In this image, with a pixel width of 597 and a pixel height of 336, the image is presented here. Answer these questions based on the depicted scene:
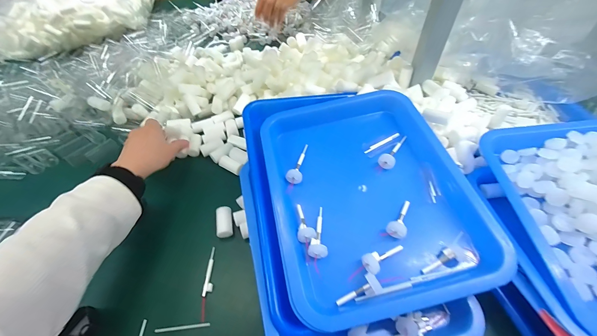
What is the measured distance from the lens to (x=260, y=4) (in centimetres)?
63.9

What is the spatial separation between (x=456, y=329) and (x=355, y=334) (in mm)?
108

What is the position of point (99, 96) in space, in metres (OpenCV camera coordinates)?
(-0.378, -0.136, 0.498)

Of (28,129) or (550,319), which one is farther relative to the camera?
(28,129)

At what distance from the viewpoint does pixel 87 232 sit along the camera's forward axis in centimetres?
25.5

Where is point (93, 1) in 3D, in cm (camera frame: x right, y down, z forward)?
(-52.6, -42.5, 67.0)

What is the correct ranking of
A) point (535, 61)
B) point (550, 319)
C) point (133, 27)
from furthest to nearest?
point (133, 27)
point (535, 61)
point (550, 319)

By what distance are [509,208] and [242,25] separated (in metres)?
0.751

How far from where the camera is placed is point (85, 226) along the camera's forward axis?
25.4 centimetres

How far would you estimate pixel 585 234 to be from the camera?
284 millimetres

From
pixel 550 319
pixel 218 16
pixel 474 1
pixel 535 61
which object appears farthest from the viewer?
pixel 218 16

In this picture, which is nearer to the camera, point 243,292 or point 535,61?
point 243,292

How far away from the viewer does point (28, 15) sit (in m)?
0.672

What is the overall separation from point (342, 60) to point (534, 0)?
33.1 centimetres

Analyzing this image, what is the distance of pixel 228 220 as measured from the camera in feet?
1.195

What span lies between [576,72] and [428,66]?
0.828 ft

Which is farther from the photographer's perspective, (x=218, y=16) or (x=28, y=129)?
(x=218, y=16)

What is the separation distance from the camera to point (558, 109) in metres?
0.489

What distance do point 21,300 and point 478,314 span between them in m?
0.409

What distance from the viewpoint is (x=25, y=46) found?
2.244 feet

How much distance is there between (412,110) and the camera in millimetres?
375

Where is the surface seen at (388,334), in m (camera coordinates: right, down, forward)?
(0.095, 0.176, 0.275)

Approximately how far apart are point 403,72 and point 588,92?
300 mm
